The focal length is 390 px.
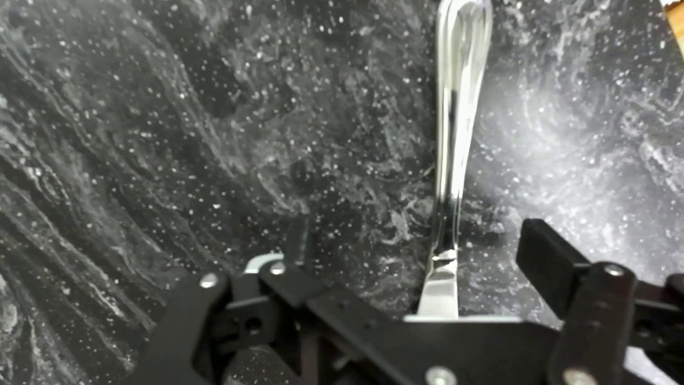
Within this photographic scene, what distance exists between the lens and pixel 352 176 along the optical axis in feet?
0.531

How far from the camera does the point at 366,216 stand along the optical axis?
165 millimetres

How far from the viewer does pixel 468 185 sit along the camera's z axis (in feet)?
0.550

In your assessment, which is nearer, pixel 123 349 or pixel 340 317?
pixel 340 317

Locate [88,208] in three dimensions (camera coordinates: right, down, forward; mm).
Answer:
(-100, 6, 154)

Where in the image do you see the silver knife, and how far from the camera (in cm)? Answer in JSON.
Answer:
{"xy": [455, 144], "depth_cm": 15.8}

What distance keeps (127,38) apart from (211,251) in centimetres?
8.7

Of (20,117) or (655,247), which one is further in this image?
(655,247)

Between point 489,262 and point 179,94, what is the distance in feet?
0.481

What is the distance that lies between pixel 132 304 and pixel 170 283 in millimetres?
18

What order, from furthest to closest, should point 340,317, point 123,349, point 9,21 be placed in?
1. point 123,349
2. point 9,21
3. point 340,317

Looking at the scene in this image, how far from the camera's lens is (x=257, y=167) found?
15.8 centimetres

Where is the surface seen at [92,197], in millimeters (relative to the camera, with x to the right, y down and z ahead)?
(-99, 1, 153)

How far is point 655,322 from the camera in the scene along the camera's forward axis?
0.112 m

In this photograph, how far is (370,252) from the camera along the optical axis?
0.168 metres

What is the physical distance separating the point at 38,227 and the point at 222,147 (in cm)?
7.8

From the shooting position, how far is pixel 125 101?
0.149 metres

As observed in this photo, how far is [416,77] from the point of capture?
15.8 cm
